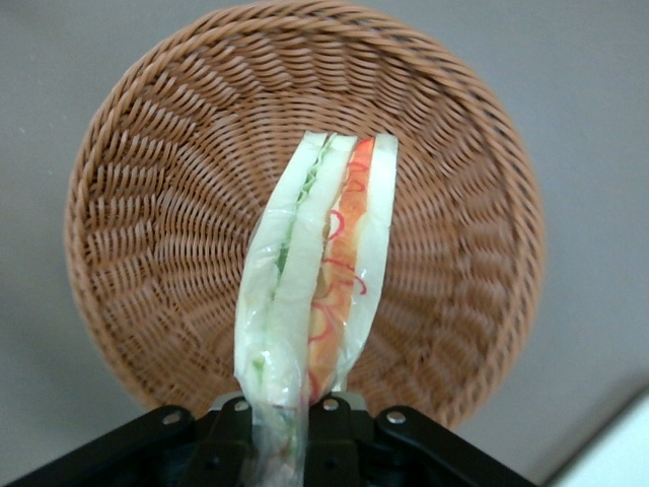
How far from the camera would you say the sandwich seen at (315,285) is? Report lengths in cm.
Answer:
13.7 cm
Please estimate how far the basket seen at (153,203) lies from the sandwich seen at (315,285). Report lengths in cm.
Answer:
19.6 cm
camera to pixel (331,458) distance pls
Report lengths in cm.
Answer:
8.8 cm
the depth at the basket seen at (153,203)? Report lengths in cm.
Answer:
28.3 cm
